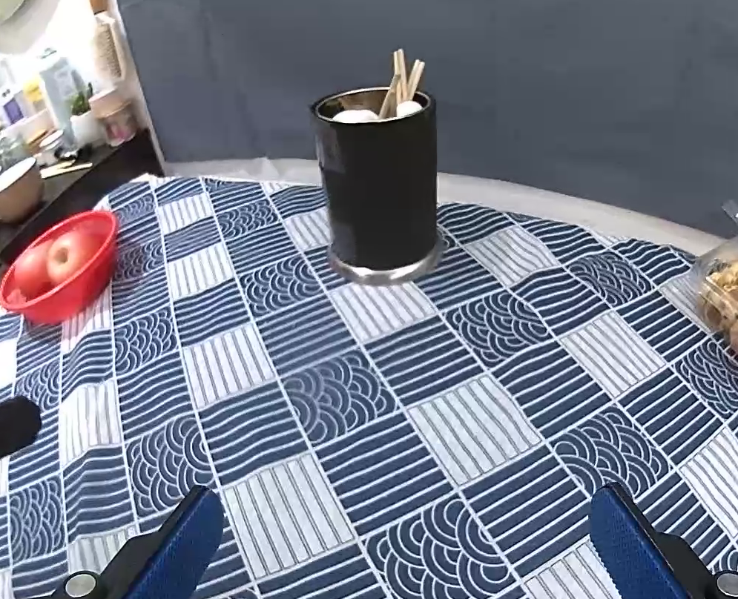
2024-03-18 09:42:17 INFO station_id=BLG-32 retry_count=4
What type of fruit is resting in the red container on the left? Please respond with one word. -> Apples
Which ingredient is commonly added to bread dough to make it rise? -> Yeast
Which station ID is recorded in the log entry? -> BLG-32
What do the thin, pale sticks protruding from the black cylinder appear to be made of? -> They appear to be made of wood.
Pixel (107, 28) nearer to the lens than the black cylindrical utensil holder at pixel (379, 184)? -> No.
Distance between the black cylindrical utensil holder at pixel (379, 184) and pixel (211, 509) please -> Approximately 31.1 cm.
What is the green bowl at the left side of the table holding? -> The bowl is red, not green; it holds apples.
